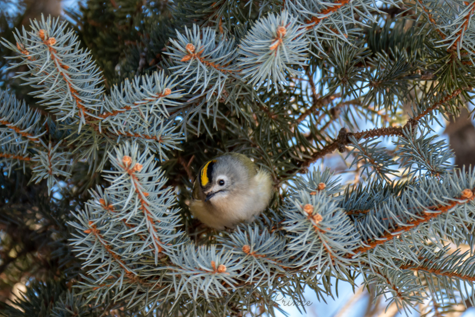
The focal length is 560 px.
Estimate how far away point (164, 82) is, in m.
0.247
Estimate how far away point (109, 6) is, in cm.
35.2
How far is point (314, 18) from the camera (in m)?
0.245
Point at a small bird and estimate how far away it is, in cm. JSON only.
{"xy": [230, 191], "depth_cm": 35.8}
